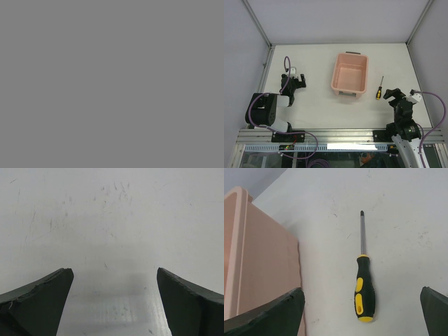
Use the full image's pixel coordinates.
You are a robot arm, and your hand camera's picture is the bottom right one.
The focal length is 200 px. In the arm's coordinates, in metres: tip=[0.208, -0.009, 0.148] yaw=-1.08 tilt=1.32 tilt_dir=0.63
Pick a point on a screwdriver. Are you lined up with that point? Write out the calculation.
Screwdriver: pixel (363, 290)
Going straight down, the gripper lands at: (412, 318)
Offset right in the picture ≈ -0.058 m
Offset up in the picture ≈ 0.040 m
Picture right, in the arm's axes = (cos(yaw), sin(yaw)) = (cos(-1.08), sin(-1.08)) = (0.471, -0.882)
Picture up, in the arm's axes = (-sin(yaw), cos(yaw)) = (0.882, 0.471)
Move = offset right × picture right + offset up × picture up = -0.058 × (0.471, -0.882) + 0.040 × (0.882, 0.471) = (0.008, 0.070) m
Target = tip + move = (0.208, -0.009) + (0.008, 0.070) = (0.216, 0.061) m
Length of the move = √(0.008² + 0.070²) = 0.070 m
Lined up (within 0.02 m)? 0.070 ≥ 0.02, so no
